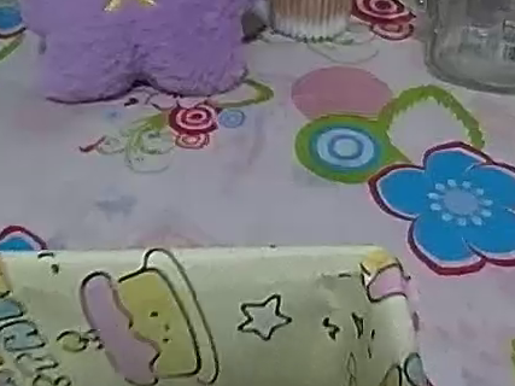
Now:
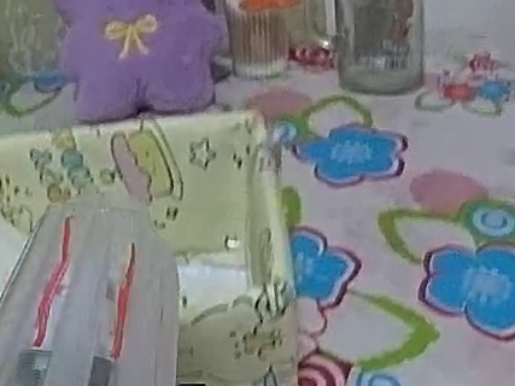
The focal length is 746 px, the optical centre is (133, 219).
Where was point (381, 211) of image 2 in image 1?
out of view
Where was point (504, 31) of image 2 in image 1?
out of view
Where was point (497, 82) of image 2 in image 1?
out of view
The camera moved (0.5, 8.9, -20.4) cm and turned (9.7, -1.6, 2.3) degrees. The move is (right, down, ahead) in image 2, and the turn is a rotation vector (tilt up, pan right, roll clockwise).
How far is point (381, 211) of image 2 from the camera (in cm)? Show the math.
Match in image 1: out of view, so can't triangulate
Depth ≈ 45.4 cm
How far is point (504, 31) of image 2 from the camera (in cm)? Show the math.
Match in image 1: out of view, so can't triangulate
Depth ≈ 69.4 cm
